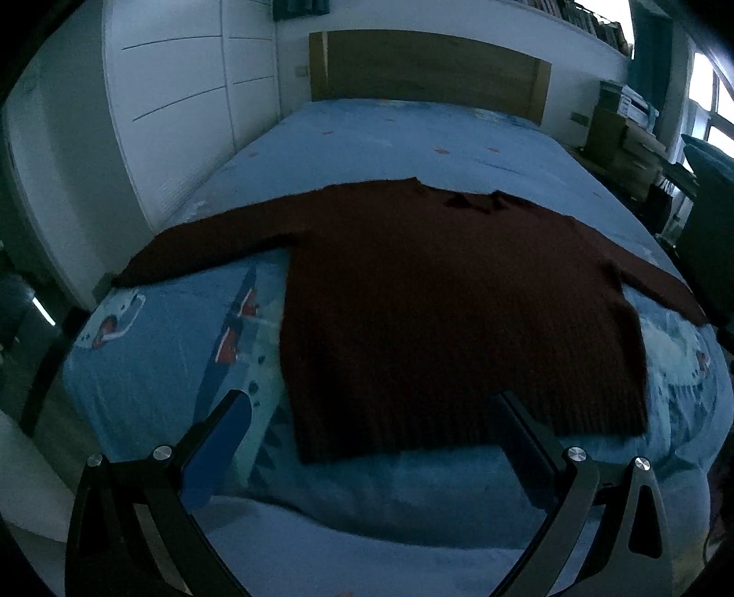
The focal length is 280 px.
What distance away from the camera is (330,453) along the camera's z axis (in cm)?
20.7

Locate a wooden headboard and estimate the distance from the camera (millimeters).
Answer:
(427, 74), 1379 millimeters

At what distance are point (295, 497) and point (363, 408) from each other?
9.6 centimetres

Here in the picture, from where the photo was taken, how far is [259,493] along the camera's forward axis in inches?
7.44

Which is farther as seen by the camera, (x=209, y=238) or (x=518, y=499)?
(x=209, y=238)

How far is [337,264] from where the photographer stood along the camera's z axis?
0.332m

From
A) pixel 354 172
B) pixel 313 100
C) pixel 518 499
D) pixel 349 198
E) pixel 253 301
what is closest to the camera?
pixel 518 499

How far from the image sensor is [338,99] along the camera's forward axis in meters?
1.590

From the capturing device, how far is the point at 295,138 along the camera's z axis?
2.829 ft

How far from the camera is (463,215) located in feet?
1.365

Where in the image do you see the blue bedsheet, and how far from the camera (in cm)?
(152,363), 27.1 cm

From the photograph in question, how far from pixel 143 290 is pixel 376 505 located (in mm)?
426

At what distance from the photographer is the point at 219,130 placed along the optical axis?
1.110 metres

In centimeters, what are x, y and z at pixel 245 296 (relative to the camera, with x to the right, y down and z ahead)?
(-14.7, -1.5, 32.6)

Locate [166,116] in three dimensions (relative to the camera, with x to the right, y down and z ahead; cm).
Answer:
(-78.5, -75.5, 71.3)

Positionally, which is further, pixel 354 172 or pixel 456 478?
pixel 354 172

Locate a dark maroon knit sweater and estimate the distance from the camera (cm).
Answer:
[450, 312], 28.2 cm

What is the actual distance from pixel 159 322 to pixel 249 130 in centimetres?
161.6

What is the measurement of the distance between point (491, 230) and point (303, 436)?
1.199 feet

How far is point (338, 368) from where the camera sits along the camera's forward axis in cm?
24.7

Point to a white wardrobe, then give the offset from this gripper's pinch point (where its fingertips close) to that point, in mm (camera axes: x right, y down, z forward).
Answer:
[175, 115], offset (-779, -821, 628)
